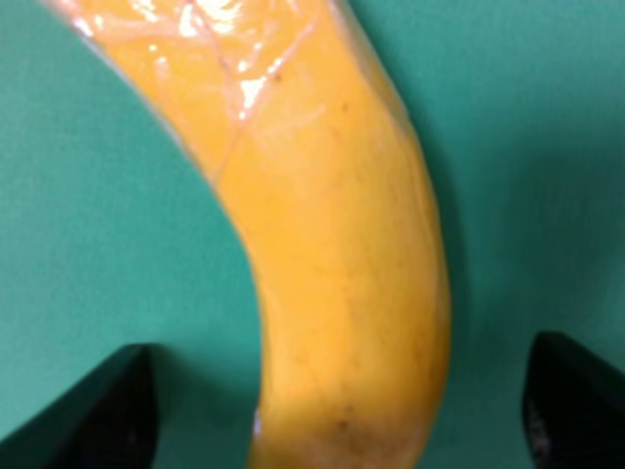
State the distance between the gripper fingertips and the banana. I need it in cm. Just the number.
6.6
